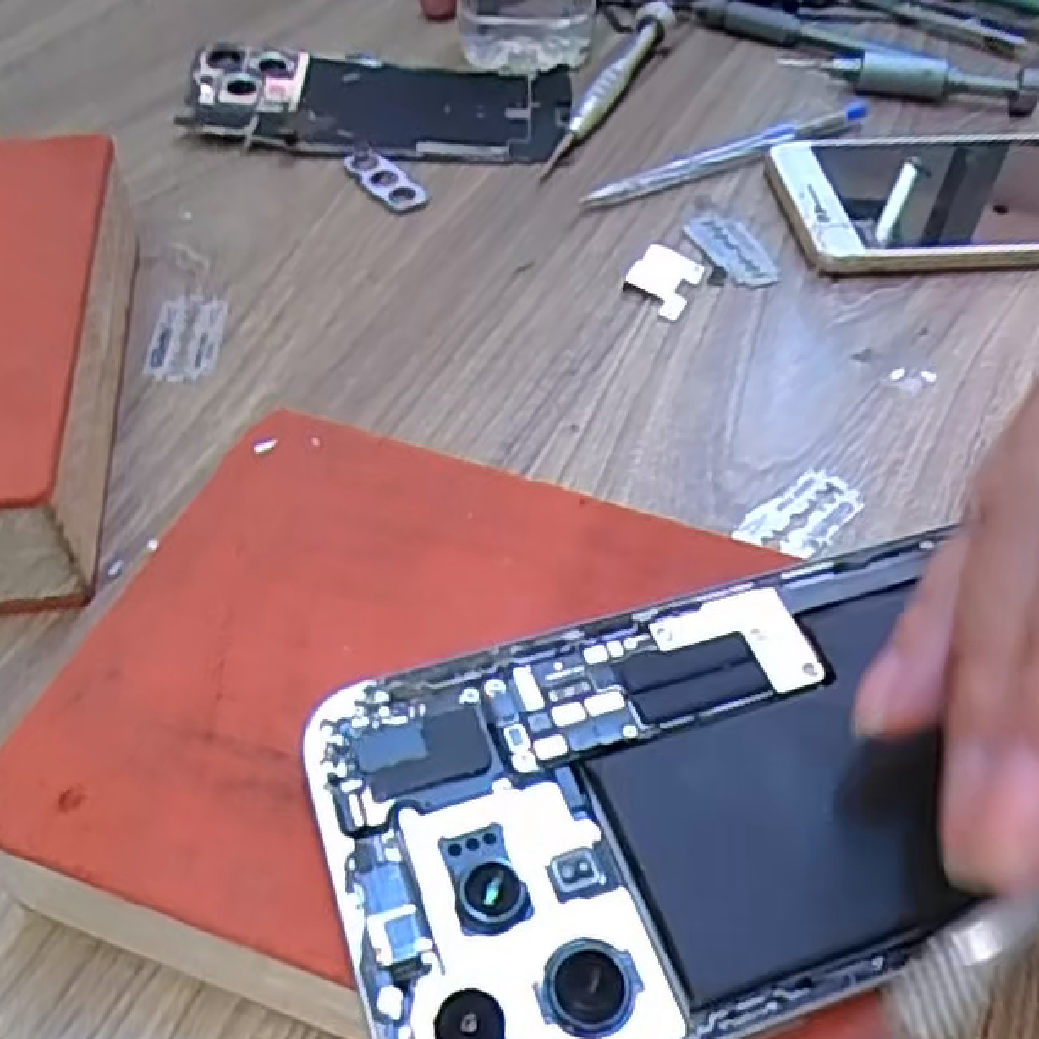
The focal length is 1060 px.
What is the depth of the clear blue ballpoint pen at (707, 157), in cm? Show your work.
Edge pixels: (581, 204), (867, 108)
Real span parallel to the image plane ≈ 11.7 cm
Span in pixels = √((867 − 581)² + (204 − 108)²) = 302 px
Depth = focal length × real span ÷ span in pixels = 1060 × 11.7 ÷ 302 = 41.1 cm
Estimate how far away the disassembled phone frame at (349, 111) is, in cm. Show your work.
Edge pixels: (188, 90), (570, 118)
Real span parallel to the image plane ≈ 15.9 cm
Span in pixels = √((570 − 188)² + (118 − 90)²) = 383 px
Depth = focal length × real span ÷ span in pixels = 1060 × 15.9 ÷ 383 = 44.0 cm
